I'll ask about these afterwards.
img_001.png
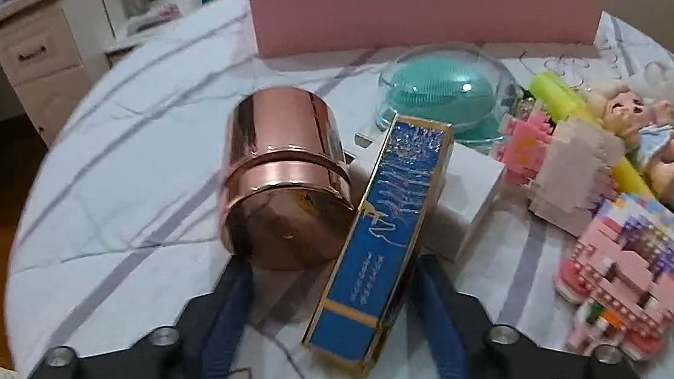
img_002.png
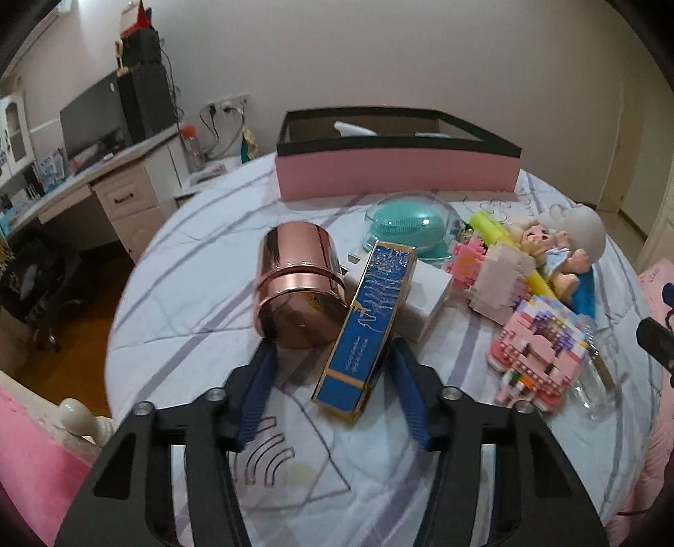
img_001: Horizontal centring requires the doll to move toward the left.
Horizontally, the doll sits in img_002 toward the right.
